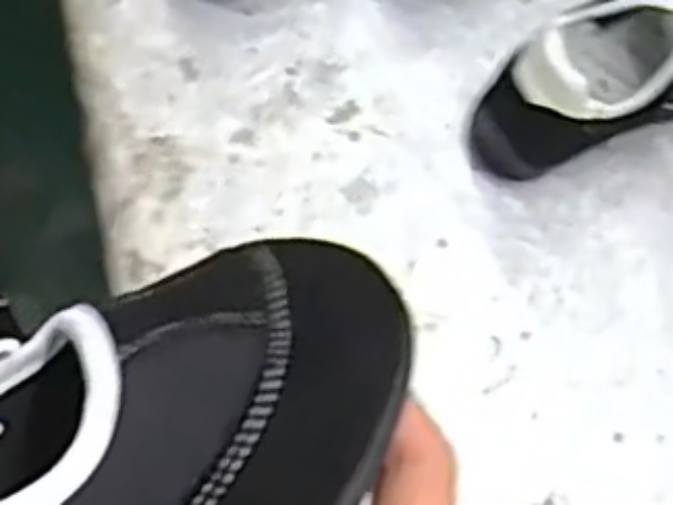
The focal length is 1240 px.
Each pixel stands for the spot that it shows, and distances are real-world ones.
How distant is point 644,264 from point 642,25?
0.467 ft

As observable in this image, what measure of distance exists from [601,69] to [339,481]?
0.545 meters

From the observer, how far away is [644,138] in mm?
771

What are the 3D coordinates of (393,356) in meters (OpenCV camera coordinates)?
(0.012, 0.022, 0.263)

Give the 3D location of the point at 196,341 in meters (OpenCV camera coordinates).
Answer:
(-0.029, 0.018, 0.252)

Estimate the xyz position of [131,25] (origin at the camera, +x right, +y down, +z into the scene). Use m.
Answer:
(-0.128, -0.142, 0.767)

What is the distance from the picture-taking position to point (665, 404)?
2.357 ft

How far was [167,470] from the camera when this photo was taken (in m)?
0.238

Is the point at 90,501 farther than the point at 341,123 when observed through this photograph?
No

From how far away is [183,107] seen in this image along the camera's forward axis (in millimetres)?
754

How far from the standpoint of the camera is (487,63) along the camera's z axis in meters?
0.770

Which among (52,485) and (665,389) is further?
(665,389)

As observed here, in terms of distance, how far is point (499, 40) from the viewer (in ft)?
2.547

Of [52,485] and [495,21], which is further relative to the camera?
[495,21]

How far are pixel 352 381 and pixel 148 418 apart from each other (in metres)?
0.042

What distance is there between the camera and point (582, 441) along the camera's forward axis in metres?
0.710

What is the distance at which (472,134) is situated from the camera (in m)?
0.758

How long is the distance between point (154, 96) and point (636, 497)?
14.40 inches

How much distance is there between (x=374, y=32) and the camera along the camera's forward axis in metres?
0.776

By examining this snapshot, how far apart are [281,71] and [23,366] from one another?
1.655 feet

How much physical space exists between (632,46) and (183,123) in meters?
0.272
